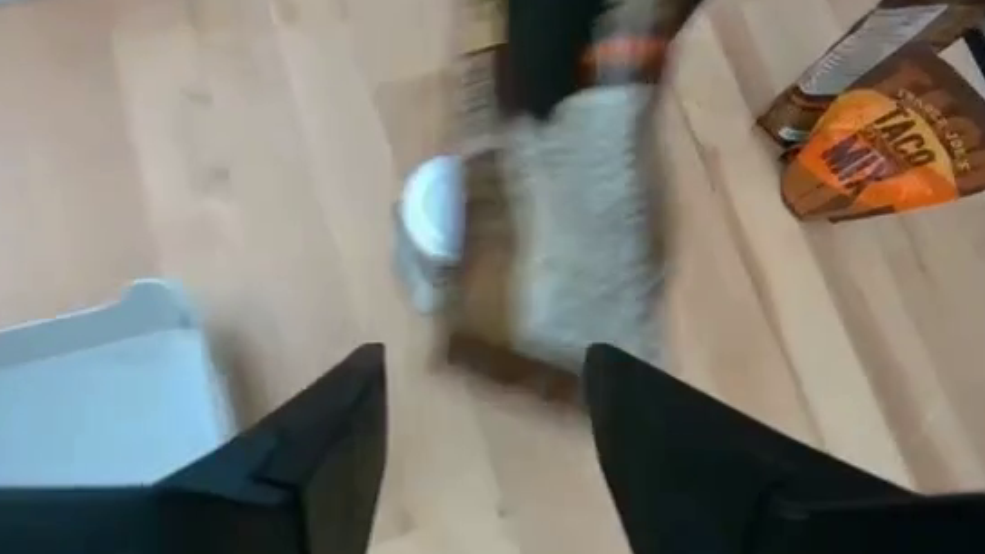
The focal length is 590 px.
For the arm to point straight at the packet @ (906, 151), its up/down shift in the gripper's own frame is 1.2 cm up.
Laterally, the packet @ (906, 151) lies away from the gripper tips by 23.3 cm right.
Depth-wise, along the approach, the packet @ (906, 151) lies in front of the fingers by 21.0 cm.
